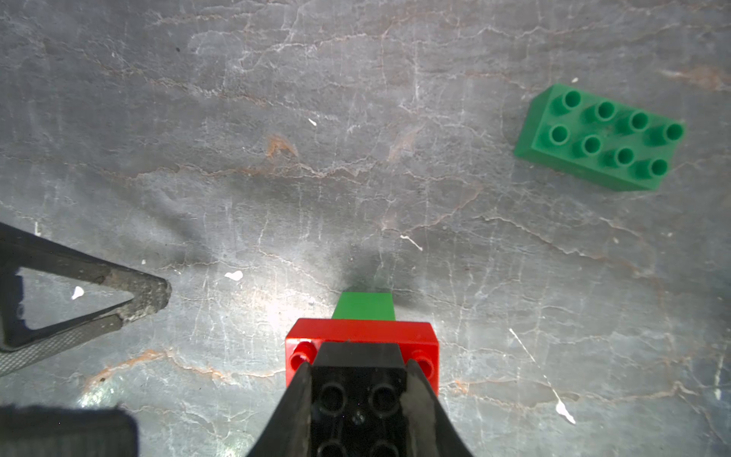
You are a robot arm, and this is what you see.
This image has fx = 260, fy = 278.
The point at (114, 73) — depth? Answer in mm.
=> Approximately 165 millimeters.
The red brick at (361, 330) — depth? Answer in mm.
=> Approximately 114 millimeters.
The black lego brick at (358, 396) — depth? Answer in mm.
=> Approximately 83 millimeters.
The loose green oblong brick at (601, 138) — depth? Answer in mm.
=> Approximately 126 millimeters.
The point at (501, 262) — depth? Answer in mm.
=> Approximately 154 millimeters.
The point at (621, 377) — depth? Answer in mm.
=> Approximately 153 millimeters.
